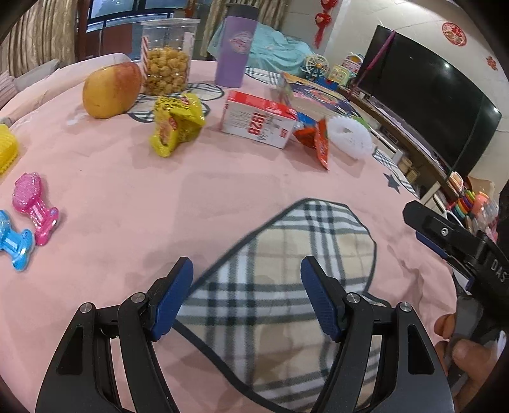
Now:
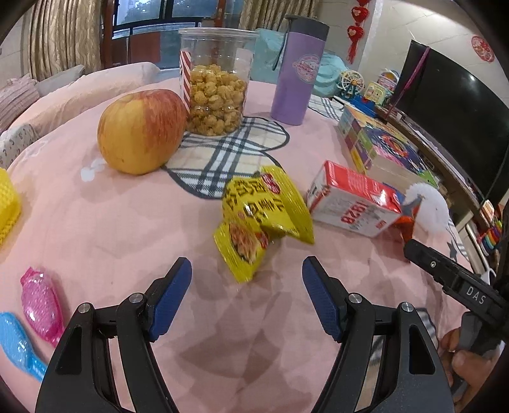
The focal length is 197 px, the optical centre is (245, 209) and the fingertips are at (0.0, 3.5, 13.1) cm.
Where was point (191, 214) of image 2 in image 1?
[138, 130]
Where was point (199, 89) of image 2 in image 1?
[154, 62]
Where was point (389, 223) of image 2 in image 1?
[290, 130]
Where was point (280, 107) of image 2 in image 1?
[221, 75]
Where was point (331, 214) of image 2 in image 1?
[238, 127]
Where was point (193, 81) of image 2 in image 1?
[150, 57]
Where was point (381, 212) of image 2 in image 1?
[278, 120]
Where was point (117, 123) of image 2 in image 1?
[96, 80]
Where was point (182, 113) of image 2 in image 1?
[140, 76]
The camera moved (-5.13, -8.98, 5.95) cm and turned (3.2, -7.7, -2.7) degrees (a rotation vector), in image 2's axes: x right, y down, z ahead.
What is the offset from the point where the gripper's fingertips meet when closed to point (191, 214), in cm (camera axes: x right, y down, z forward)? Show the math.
Match in image 1: (138, 130)
Lens distortion: too large to triangulate
Depth by eye: about 15.3 cm
Right of the camera = (x - centre x) * depth / focal length = (191 - 245) * 15.3 / 197 = -4.2 cm
Down from the camera = (y - centre y) * depth / focal length = (214 - 209) * 15.3 / 197 = 0.4 cm
Offset = (right, down, depth) - fingertips = (-4.2, 0.4, 15.3) - (0.0, 3.5, 13.1) = (-4.2, -3.1, 2.2) cm
Between the fingers? no
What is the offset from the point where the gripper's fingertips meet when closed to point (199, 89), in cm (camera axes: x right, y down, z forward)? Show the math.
Match in image 1: (154, 62)
Lens distortion: too large to triangulate
Depth by eye: about 20.4 cm
Right of the camera: about -5.5 cm
Down from the camera: about -14.7 cm
Offset = (right, down, depth) - fingertips = (-5.5, -14.7, 20.4) - (0.0, 3.5, 13.1) = (-5.5, -18.2, 7.3) cm
Between the fingers? no
